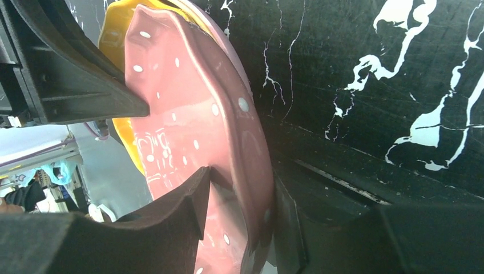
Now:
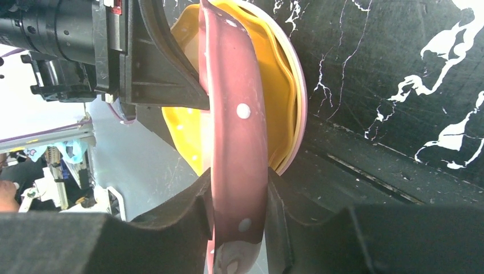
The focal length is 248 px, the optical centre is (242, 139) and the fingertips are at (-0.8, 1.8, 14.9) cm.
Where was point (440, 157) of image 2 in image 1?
[416, 157]
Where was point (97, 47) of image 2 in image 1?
out of view
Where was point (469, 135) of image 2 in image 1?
[447, 125]
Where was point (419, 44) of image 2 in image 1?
[370, 13]
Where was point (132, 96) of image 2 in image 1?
[47, 114]
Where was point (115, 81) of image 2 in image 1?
[18, 101]
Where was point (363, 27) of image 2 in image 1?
[302, 1]
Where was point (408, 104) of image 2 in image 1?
[368, 93]
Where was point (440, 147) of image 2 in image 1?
[414, 144]
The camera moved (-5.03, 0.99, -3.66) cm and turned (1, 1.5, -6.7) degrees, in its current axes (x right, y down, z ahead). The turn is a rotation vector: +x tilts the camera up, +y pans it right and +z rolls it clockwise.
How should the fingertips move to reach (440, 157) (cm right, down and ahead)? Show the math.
Same point in image 1: (416, 157)
Lens distortion: small
Without the rotation = (416, 157) rotated by (-1, -1.5, 6.7) degrees = (403, 180)
Parallax in x = 403 - 440 = -37 px
Pixels from centre = 403 - 242 = 161 px
Depth = (focal length × move right - pixels from centre × move ahead) / parallax = (248 × (-5.03) - 161 × (-3.66)) / (-37) = (-1247.44 - (-589.26)) / (-37) = -658.18 / (-37) = 17.8 cm
Right of the camera ≈ 14.4 cm
Down from the camera ≈ 1.3 cm
From the fingertips = (right, down, depth) - fingertips = (14.4, 1.3, 17.8) - (-0.8, 1.8, 14.9) = (15.2, -0.5, 2.9) cm
Would the fingertips close on that exact spot? no
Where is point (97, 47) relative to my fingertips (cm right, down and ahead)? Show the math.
Same point in image 1: out of view, so can't triangulate
Depth ≈ 19.5 cm
Right of the camera = (x - centre x) × depth / focal length = (97 - 242) × 19.5 / 248 = -11.4 cm
Down from the camera = (y - centre y) × depth / focal length = (47 - 139) × 19.5 / 248 = -7.2 cm
From the fingertips = (right, down, depth) - fingertips = (-11.4, -7.2, 19.5) - (-0.8, 1.8, 14.9) = (-10.6, -9.0, 4.6) cm
Would the fingertips close on that exact spot? no
